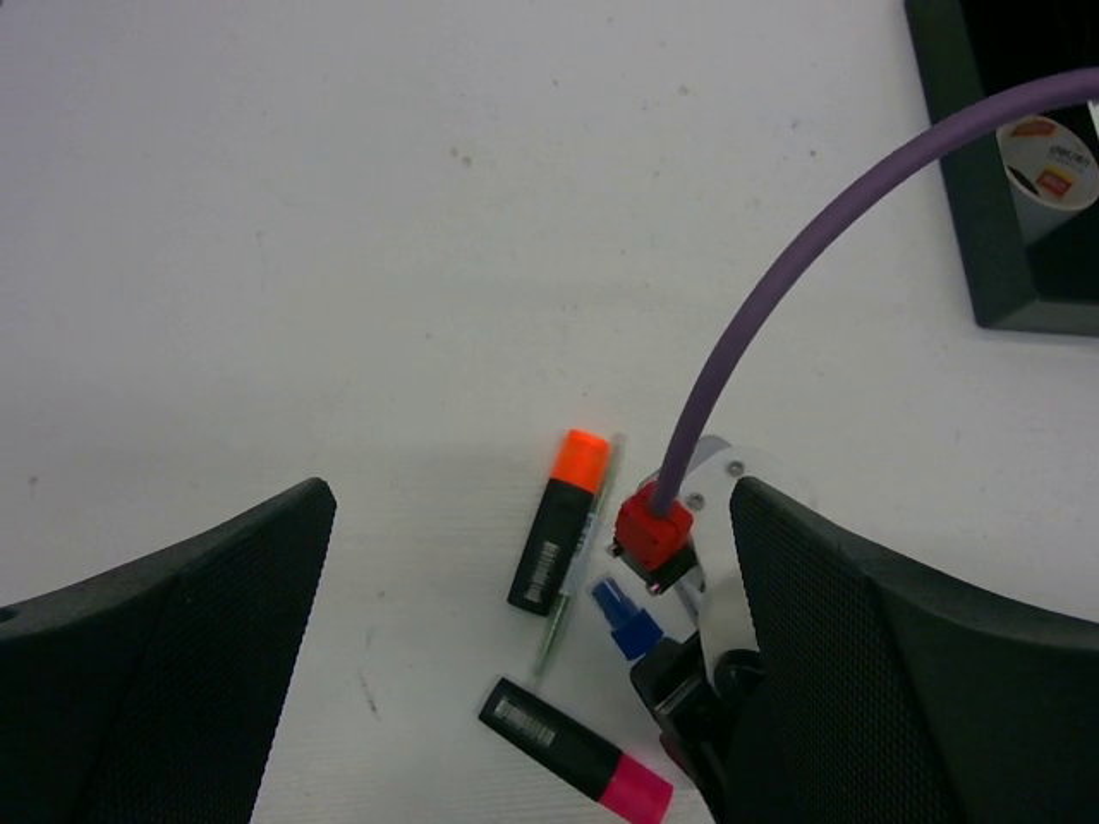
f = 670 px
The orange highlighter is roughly 26 mm across.
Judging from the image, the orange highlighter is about 101 mm long.
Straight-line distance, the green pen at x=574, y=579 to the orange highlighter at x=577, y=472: 58 mm.
